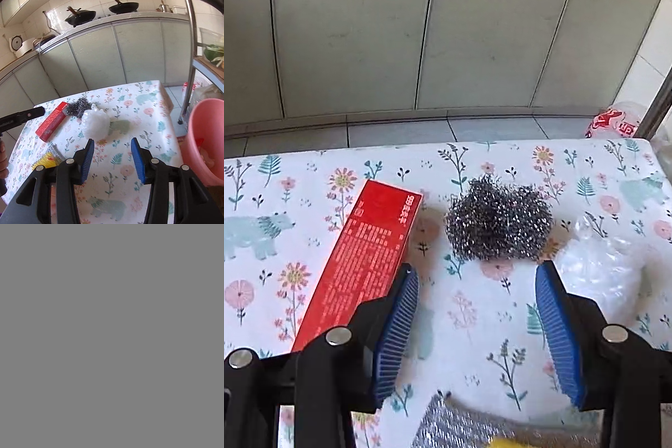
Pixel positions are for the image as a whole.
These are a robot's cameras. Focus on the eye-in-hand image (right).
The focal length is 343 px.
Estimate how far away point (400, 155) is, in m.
0.272
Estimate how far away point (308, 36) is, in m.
0.725
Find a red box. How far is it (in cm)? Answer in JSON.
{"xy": [359, 259], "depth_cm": 18.9}
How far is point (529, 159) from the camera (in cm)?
30.3
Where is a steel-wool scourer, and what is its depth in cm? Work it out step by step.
Location: (499, 219)
Edges: (445, 217), (551, 217)
Span in the image = 551 − 445 = 106 px
Physical span ≈ 6.9 cm
Depth = focal length × physical span ÷ span in the image = 343 × 6.9 ÷ 106 = 22.3 cm
